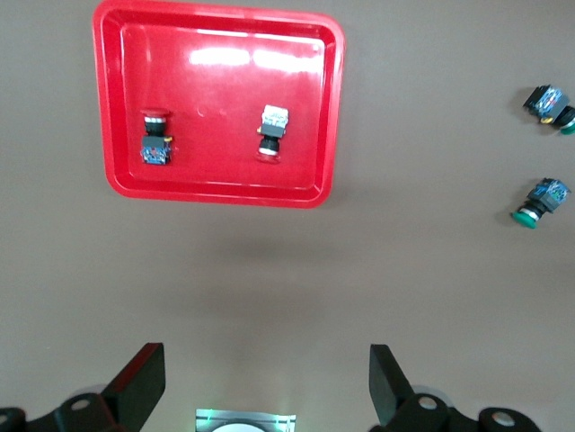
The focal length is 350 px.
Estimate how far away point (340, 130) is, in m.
0.523
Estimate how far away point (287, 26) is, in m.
0.464
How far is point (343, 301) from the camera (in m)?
0.608
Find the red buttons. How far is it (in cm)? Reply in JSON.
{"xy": [156, 139], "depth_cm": 49.3}
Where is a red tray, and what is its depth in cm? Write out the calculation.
Pixel: (215, 193)
Endpoints: (98, 96), (339, 111)
Size in pixels = √((339 - 98)² + (111 - 96)²) = 241 px
Real size ≈ 33.3 cm
Distance from the camera = focal length · real size / size in pixels = 350 · 33.3 / 241 = 48.4 cm
